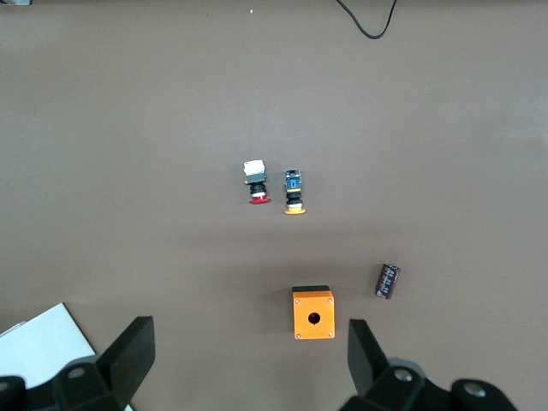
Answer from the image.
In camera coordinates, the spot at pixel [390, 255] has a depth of 0.642 metres.
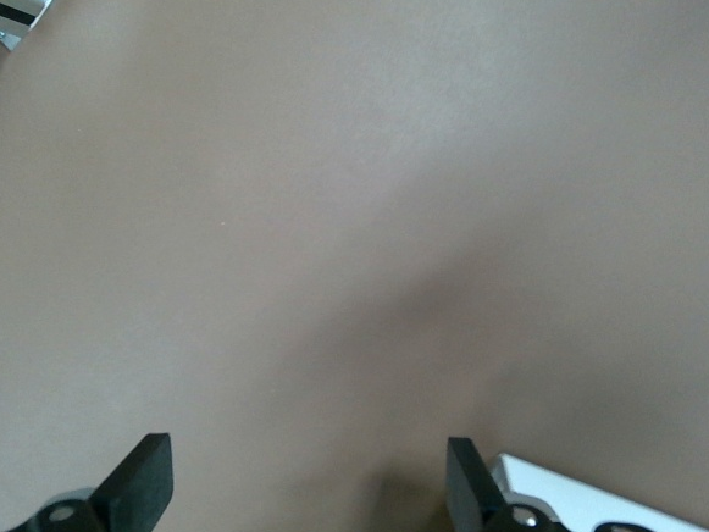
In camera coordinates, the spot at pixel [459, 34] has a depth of 0.366 metres.
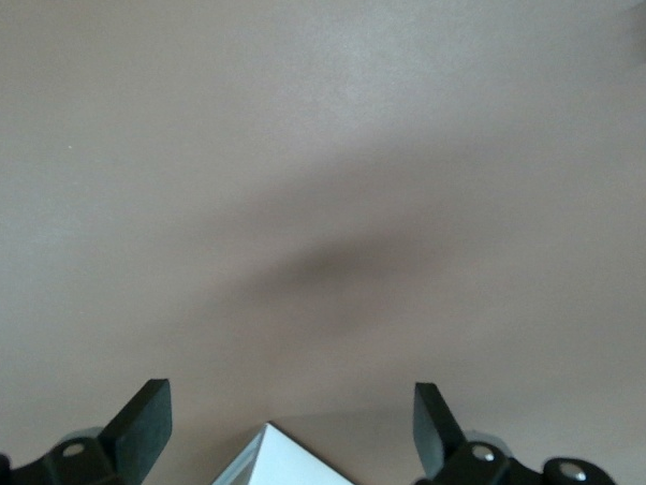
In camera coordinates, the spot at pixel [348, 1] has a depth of 0.320 metres.
